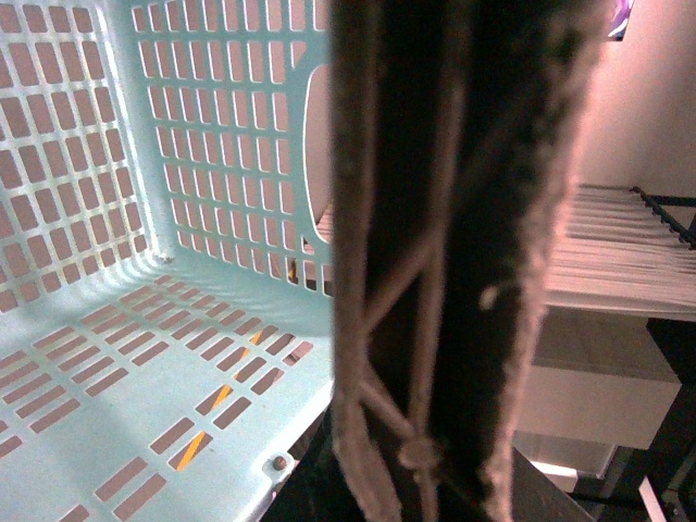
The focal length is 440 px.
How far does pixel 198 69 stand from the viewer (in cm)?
28.1

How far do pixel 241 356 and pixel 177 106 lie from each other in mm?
178

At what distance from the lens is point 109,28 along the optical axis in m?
0.285

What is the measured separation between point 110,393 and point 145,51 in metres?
0.223

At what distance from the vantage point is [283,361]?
0.886 ft

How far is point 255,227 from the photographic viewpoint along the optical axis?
0.316 metres

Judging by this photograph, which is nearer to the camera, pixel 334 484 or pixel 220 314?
pixel 334 484

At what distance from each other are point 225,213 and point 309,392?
0.151 meters

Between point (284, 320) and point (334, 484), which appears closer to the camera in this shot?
point (334, 484)

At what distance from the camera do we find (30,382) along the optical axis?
10.17 inches

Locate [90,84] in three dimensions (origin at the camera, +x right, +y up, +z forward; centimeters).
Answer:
(-17.1, 12.2, 28.7)

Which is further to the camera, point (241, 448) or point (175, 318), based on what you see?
point (175, 318)

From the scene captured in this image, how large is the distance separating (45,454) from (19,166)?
0.562 ft

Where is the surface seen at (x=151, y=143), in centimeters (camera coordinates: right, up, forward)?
(-14.7, 9.3, 32.4)

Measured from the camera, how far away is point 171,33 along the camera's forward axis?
10.98 inches

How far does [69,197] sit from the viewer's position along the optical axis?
0.971ft

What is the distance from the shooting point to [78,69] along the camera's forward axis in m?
0.279

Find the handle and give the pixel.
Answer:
(317, 150)

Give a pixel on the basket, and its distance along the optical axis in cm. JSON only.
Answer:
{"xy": [132, 360], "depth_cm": 27.3}
